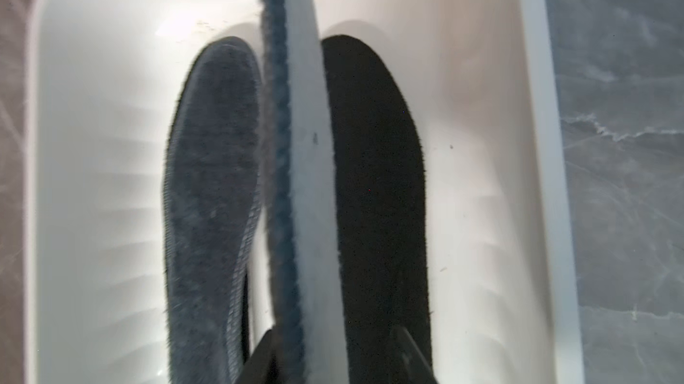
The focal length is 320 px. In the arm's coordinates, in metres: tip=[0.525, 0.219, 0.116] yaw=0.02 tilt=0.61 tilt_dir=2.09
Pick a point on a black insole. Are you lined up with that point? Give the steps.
Black insole: at (376, 139)
Going straight down, the gripper lands at: (387, 273)
Offset right in the image ≈ -0.006 m
Offset up in the image ≈ 0.069 m
Image right, in the arm's axes = (cos(yaw), sin(yaw)) = (cos(0.02), sin(0.02)) = (1.000, 0.020)
Image up, in the arm's axes = (-sin(yaw), cos(yaw)) = (-0.020, 1.000)
Move = offset right × image right + offset up × image up = -0.006 × (1.000, 0.020) + 0.069 × (-0.020, 1.000) = (-0.007, 0.069) m
New position = tip + move = (0.525, 0.219) + (-0.007, 0.069) = (0.518, 0.288) m
Length of the move = √((-0.007)² + 0.069²) = 0.069 m
Lined up (within 0.02 m)? 0.069 ≥ 0.02, so no
